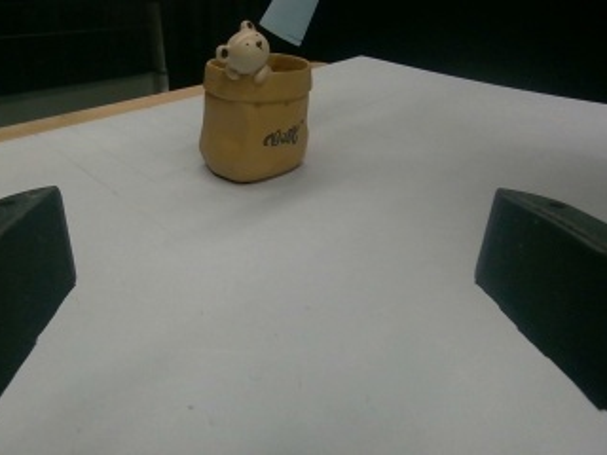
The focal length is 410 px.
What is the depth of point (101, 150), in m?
0.353
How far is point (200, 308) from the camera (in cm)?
19.8
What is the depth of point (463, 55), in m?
0.723
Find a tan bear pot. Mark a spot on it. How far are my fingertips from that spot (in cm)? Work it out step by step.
Where the fingertips would meet: at (273, 210), depth ≈ 10.8 cm
Tan bear pot: at (253, 146), depth ≈ 28.7 cm
Forward = object depth - fingertip depth = 28.7 - 10.8 = 17.9 cm
Right of the fingertips ≈ -0.6 cm
Down from the fingertips ≈ -5.2 cm
Straight-line distance = √(forward² + right² + down²) = √(17.9² + (-0.6)² + (-5.2)²) = 18.6 cm
